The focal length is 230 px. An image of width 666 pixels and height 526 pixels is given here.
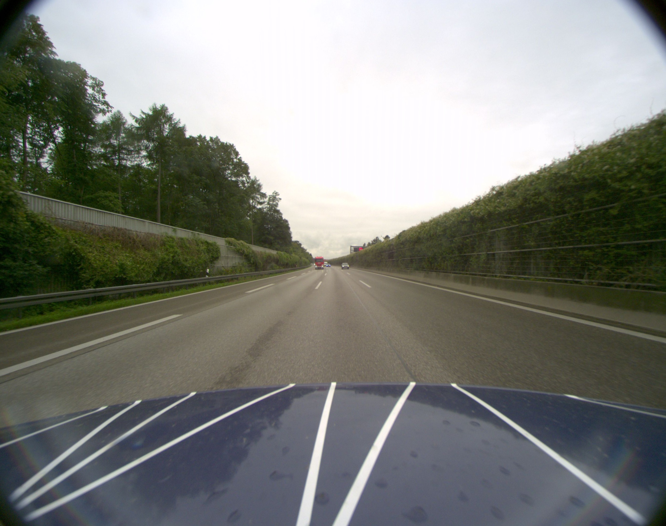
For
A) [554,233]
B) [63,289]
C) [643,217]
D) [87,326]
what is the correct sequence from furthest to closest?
[63,289] > [554,233] > [87,326] > [643,217]

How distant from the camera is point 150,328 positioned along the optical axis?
21.5 ft

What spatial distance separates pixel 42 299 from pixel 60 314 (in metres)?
0.86

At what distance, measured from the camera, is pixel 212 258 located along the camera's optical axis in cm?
1979

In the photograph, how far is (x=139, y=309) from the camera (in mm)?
9464

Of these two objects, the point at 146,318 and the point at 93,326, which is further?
the point at 146,318

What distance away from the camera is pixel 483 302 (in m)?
9.07

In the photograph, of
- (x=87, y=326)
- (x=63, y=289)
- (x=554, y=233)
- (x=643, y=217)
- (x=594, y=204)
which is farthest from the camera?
(x=63, y=289)

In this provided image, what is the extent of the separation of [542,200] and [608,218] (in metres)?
1.99

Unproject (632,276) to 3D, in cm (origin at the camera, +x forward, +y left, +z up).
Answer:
(585, -746, -27)

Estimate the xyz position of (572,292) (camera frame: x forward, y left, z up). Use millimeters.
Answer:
(6402, -6524, -745)

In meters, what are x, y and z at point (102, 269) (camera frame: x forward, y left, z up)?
(10.30, 10.22, -0.15)

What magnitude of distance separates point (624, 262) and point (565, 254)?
5.35 ft

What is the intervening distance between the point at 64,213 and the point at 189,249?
24.1 feet

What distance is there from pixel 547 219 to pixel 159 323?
13.1 m

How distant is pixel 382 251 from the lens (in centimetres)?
3434

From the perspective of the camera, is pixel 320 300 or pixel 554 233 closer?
pixel 554 233

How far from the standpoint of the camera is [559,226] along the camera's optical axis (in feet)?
24.2

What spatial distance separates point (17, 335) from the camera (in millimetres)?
6367

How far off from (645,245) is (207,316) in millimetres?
12004

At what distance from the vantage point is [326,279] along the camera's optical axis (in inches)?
966

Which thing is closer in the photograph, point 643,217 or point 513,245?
point 643,217

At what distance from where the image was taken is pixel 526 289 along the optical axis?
7931 mm
